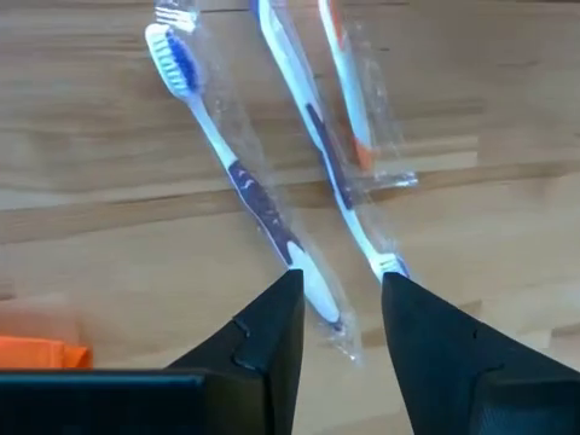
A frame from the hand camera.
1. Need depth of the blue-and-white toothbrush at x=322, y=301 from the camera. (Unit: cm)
23.3
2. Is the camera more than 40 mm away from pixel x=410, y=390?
yep
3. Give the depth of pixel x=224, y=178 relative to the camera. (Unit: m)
0.196
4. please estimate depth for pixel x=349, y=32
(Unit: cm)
18.4
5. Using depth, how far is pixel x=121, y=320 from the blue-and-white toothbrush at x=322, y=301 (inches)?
4.4
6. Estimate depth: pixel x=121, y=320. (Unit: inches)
8.3
